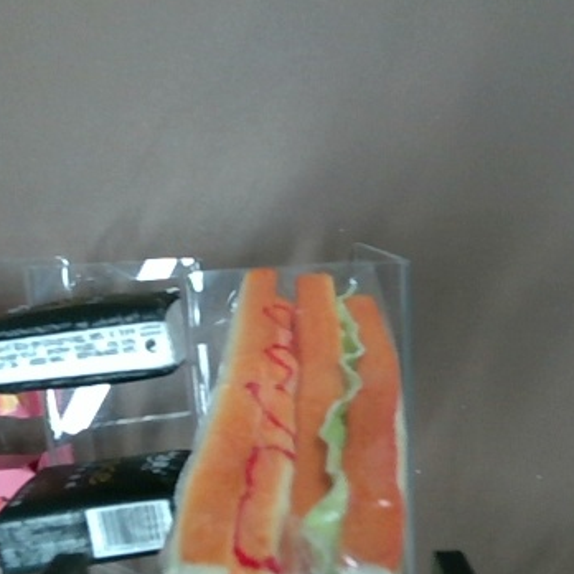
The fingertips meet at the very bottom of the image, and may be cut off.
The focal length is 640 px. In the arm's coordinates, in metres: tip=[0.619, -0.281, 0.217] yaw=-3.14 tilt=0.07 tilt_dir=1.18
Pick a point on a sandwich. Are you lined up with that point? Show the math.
Sandwich: at (296, 475)
Going straight down, the gripper lands at: (265, 562)
Error right in the picture ≈ 0.008 m
Error up in the picture ≈ 0.024 m
Picture right, in the arm's axes = (cos(yaw), sin(yaw)) = (cos(-3.14), sin(-3.14)) = (-1.000, -0.002)
Picture up, in the arm's axes = (-sin(yaw), cos(yaw)) = (0.002, -1.000)
Move = error right · picture right + error up · picture up = 0.008 · (-1.000, -0.002) + 0.024 · (0.002, -1.000) = (-0.008, -0.024) m
Goal = tip + move = (0.619, -0.281) + (-0.008, -0.024) = (0.611, -0.305) m
Distance to move = √((-0.008)² + (-0.024)²) = 0.025 m
Lined up (within 0.02 m)? 0.025 ≥ 0.02, so no
